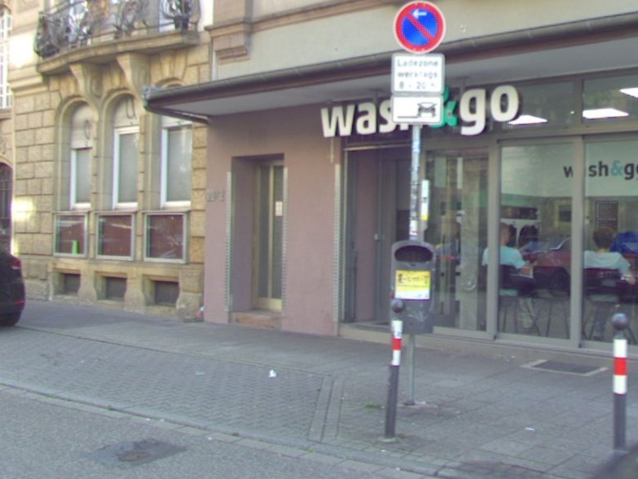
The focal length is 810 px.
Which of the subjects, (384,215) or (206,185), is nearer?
(384,215)

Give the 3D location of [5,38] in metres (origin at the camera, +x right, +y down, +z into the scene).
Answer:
(-6.53, -4.10, 17.74)

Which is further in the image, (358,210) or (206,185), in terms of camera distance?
(206,185)

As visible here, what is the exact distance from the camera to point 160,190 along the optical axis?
45.4ft

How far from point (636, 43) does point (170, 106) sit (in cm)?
656

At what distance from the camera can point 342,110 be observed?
9719mm

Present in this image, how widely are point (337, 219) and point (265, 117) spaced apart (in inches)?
79.3

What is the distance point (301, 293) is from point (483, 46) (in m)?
4.48

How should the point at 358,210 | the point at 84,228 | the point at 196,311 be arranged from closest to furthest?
1. the point at 358,210
2. the point at 196,311
3. the point at 84,228

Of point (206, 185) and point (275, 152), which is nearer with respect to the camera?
point (275, 152)

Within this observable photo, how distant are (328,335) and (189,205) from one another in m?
4.00

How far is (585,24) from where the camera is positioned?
6.83 metres

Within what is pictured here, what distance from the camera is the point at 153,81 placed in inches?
531

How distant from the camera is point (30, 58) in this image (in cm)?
1594

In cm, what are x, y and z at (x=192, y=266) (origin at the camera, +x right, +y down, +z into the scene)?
(-189, 39, 1271)

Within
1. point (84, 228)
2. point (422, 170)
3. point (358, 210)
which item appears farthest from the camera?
point (84, 228)

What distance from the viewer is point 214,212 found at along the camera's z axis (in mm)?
12170

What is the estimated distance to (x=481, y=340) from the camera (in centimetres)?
889

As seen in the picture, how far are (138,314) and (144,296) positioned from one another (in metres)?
0.29

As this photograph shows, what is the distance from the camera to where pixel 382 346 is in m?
9.76

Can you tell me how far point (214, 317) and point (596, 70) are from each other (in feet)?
21.7

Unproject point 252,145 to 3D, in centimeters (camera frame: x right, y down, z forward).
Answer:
(-92, -129, 1159)

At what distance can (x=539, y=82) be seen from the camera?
8490mm
